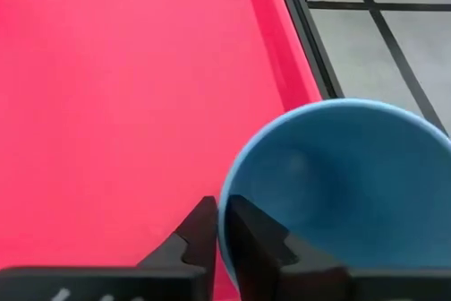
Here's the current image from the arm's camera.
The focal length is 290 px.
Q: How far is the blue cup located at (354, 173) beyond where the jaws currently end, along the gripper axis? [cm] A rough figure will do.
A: Looks like 2 cm.
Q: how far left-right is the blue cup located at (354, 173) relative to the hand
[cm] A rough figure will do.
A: That's 6 cm right.
